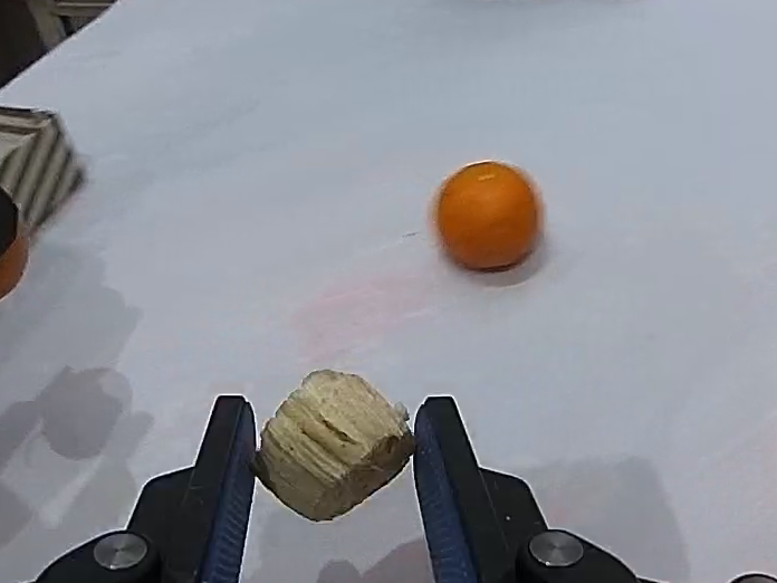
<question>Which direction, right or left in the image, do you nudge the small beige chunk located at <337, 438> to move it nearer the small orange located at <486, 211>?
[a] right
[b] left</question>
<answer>a</answer>
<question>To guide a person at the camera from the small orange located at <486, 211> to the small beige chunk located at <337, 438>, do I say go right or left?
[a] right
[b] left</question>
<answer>b</answer>
